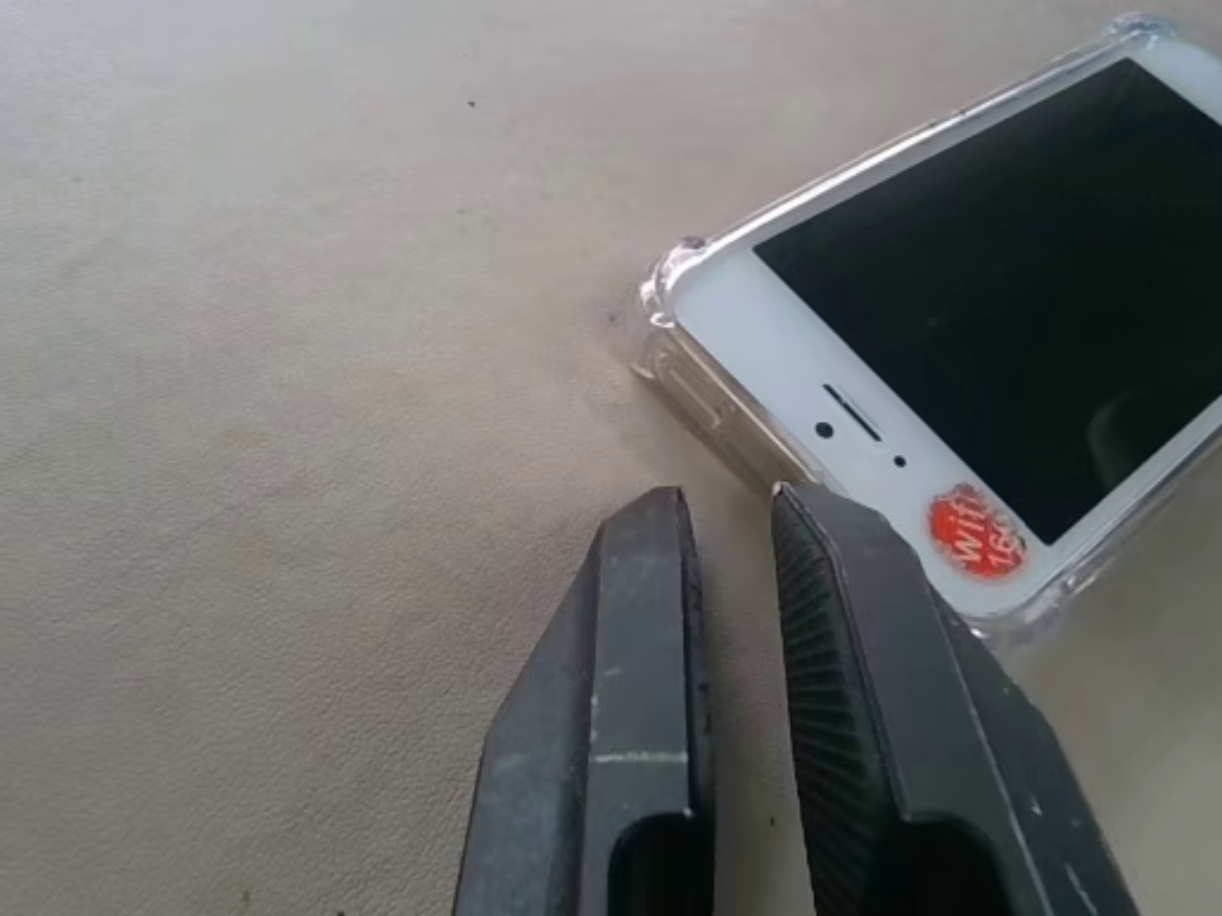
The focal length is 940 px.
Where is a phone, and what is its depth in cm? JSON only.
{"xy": [1021, 390], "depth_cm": 11.4}
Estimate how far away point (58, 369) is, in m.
0.106
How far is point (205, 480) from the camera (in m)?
0.097
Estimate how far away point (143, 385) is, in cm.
10.7
